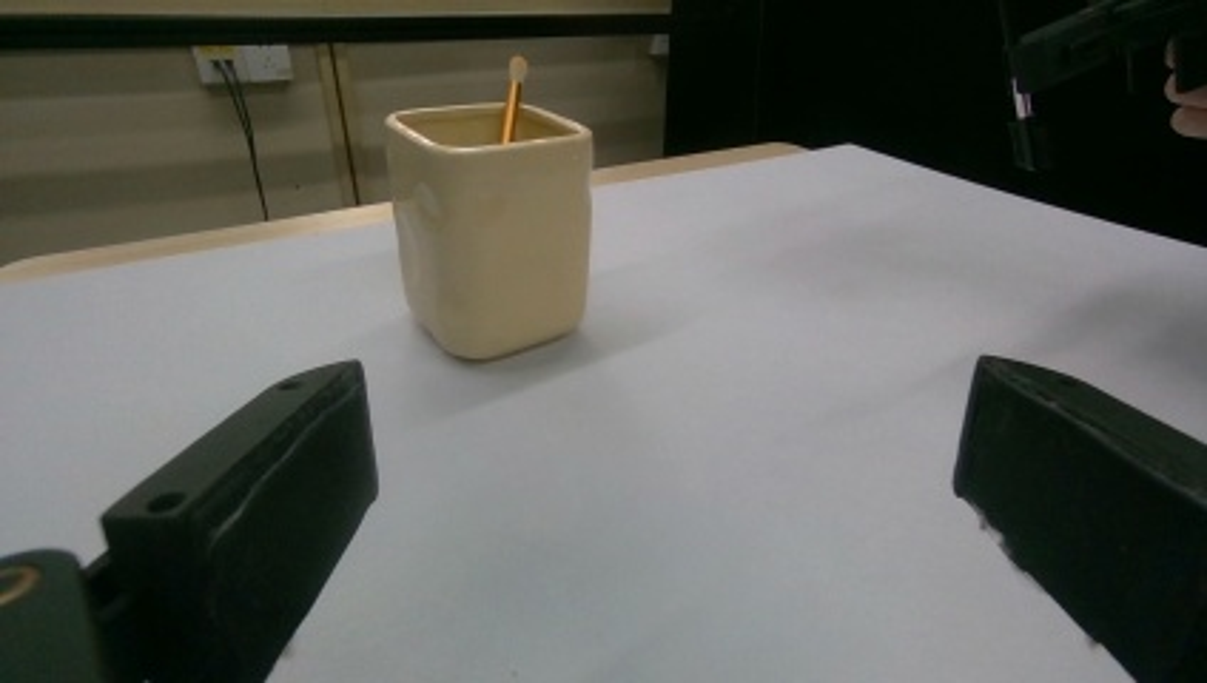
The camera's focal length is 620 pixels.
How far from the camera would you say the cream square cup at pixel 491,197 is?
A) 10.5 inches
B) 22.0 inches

A)

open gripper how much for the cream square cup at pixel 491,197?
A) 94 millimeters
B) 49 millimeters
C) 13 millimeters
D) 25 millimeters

A)

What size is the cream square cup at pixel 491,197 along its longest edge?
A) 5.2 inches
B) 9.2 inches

A)

